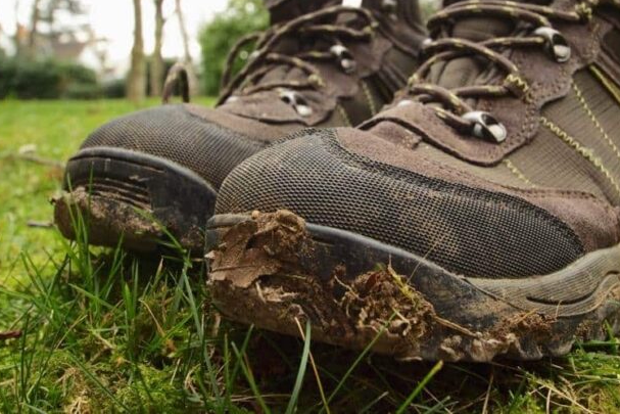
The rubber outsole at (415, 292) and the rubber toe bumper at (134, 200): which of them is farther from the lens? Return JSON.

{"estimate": "rubber toe bumper"}

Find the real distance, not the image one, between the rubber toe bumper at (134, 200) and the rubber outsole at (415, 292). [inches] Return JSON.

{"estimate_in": 6.4}

